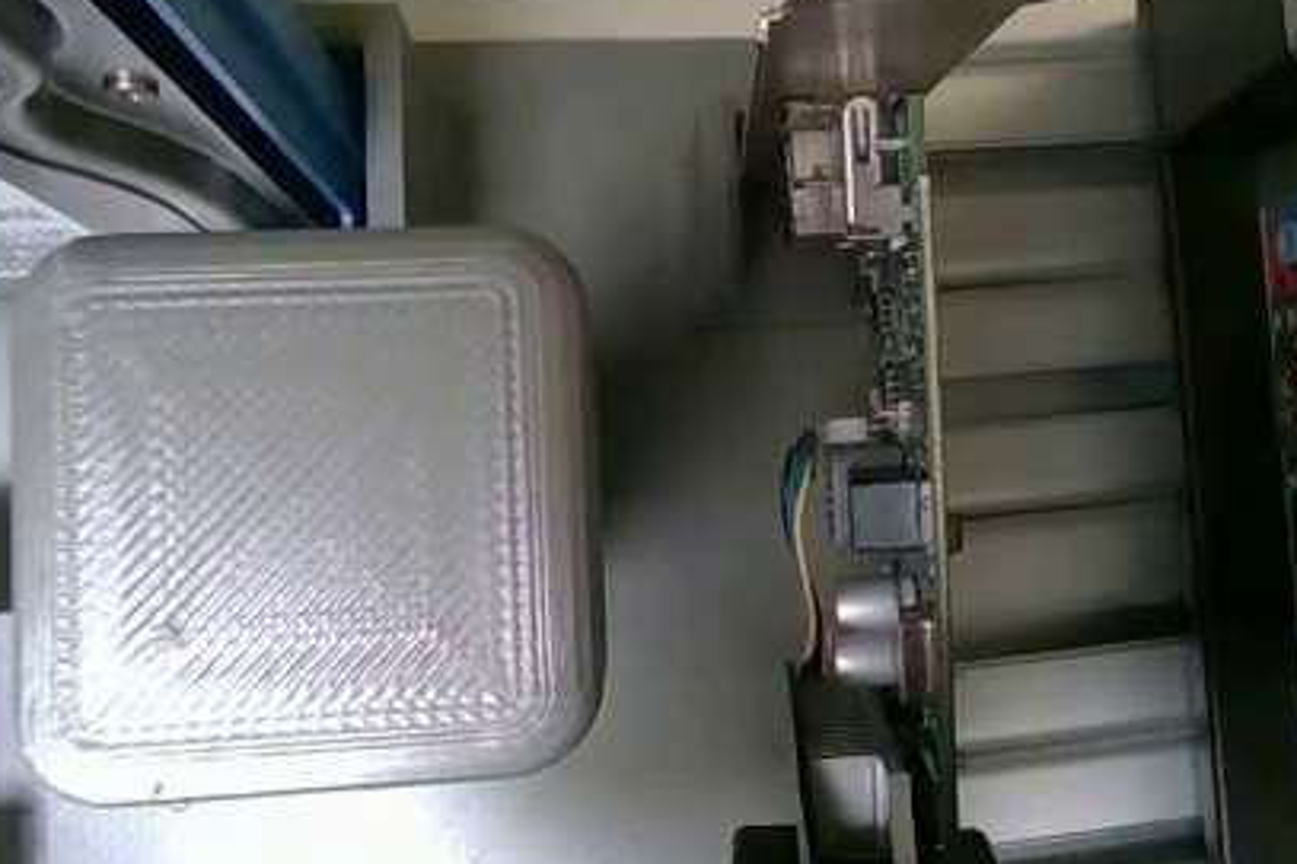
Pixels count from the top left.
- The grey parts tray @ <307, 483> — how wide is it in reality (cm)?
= 3
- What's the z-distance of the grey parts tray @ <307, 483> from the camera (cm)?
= 6
